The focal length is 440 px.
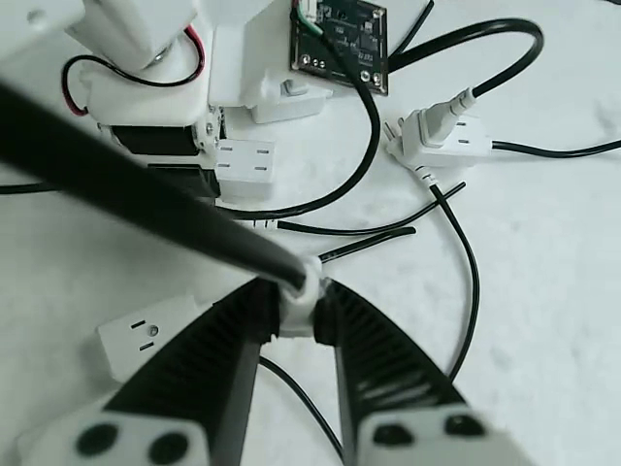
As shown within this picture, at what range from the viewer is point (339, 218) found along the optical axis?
27.2 centimetres

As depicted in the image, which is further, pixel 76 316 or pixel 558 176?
pixel 558 176

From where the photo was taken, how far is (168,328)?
0.22 m

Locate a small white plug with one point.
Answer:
[300, 313]

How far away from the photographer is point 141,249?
0.26 meters

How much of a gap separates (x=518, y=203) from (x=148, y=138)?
22.8cm

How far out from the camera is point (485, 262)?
10.61 inches

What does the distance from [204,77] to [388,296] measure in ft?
0.51

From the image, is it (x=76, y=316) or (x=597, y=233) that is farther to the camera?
(x=597, y=233)

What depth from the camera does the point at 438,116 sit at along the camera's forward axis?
0.793 feet

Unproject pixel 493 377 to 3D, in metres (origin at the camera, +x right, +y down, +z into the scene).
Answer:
(0.096, 0.079, 0.243)

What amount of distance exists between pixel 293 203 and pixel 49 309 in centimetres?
14.7

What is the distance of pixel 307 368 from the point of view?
23.6 centimetres

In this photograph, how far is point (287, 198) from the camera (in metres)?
0.27

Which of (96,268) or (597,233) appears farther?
(597,233)

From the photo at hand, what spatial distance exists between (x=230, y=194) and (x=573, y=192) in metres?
0.23

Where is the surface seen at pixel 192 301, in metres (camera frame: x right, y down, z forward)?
(-0.066, 0.036, 0.229)

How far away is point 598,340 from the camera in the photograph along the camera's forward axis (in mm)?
256
